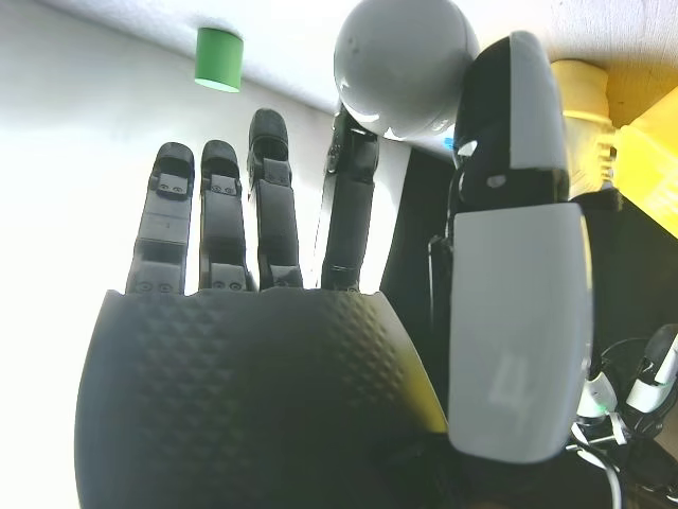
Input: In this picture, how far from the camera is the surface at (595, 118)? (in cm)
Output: approximately 16.2 centimeters
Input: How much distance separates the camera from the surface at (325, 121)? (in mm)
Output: approximately 496 millimeters
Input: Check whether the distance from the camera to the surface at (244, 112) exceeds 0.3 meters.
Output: yes
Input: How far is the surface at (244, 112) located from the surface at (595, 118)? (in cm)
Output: approximately 35.7 centimeters
